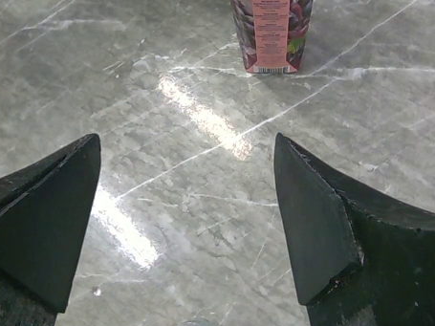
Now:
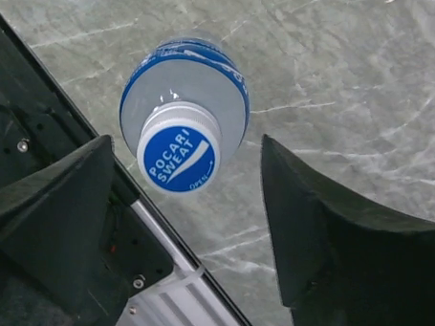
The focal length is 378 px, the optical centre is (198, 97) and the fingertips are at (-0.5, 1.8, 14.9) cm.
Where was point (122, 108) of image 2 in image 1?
out of view
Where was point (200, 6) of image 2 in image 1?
[194, 296]
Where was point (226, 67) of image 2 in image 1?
out of view
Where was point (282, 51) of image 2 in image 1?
[276, 324]
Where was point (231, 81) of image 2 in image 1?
out of view
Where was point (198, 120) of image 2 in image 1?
out of view
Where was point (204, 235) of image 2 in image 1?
out of view
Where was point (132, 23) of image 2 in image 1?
[141, 324]
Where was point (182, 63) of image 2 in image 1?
out of view
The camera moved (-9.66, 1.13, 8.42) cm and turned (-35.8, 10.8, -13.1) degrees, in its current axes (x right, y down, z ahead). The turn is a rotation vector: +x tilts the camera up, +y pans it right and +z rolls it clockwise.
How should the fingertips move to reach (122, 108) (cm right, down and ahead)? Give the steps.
In image 1: out of view, so can't triangulate
Estimated depth: about 17.2 cm
Right of the camera = (x - centre x) * depth / focal length = (122 - 198) * 17.2 / 378 = -3.5 cm
Down from the camera = (y - centre y) * depth / focal length = (108 - 97) * 17.2 / 378 = 0.5 cm
Offset = (right, down, depth) - fingertips = (-3.5, 0.5, 17.2) - (-0.5, 1.8, 14.9) = (-3.0, -1.3, 2.3) cm
Would closing now pinch that exact spot? no
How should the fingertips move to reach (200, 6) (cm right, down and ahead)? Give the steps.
In image 1: (194, 296)
Lens distortion: small
Without the rotation = (194, 296) rotated by (35.8, -10.8, 13.1) degrees = (109, 33)
Parallax in x = 109 - 200 = -91 px
Pixels from centre = 109 - 198 = -89 px
Depth = (focal length * move right - pixels from centre * move ahead) / parallax = (378 * (-9.66) - (-89) * 8.42) / (-91) = (-3651.48 - (-749.38)) / (-91) = -2902.1 / (-91) = 31.9 cm
Right of the camera = (x - centre x) * depth / focal length = (200 - 198) * 31.9 / 378 = 0.2 cm
Down from the camera = (y - centre y) * depth / focal length = (6 - 97) * 31.9 / 378 = -7.7 cm
Offset = (right, down, depth) - fingertips = (0.2, -7.7, 31.9) - (-0.5, 1.8, 14.9) = (0.7, -9.5, 17.0) cm
Would closing now pinch that exact spot? no
